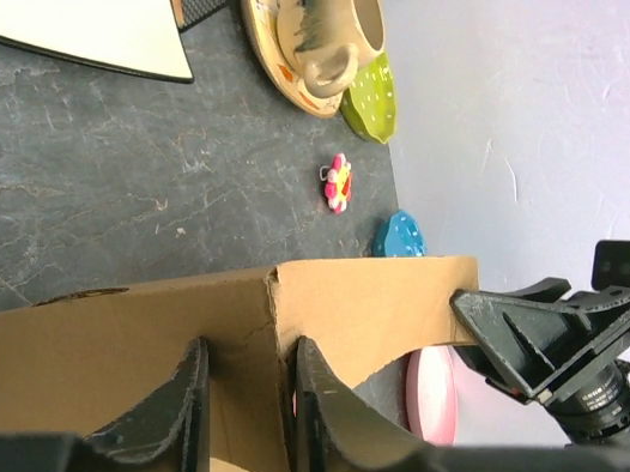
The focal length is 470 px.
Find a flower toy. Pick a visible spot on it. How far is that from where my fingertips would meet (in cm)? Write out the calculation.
Where the fingertips would meet: at (256, 348), depth: about 14.9 cm
Flower toy: at (339, 176), depth: about 53.5 cm
Forward = object depth - fingertip depth = 53.5 - 14.9 = 38.6 cm
Right of the fingertips: about 9.0 cm
Down from the fingertips: about -14.7 cm
Total distance = sqrt(forward^2 + right^2 + down^2) = sqrt(38.6^2 + 9.0^2 + (-14.7)^2) = 42.3 cm
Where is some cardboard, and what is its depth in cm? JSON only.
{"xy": [61, 365], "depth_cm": 18.4}
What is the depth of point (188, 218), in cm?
35.9
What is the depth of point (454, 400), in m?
0.783
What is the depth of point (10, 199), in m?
0.249
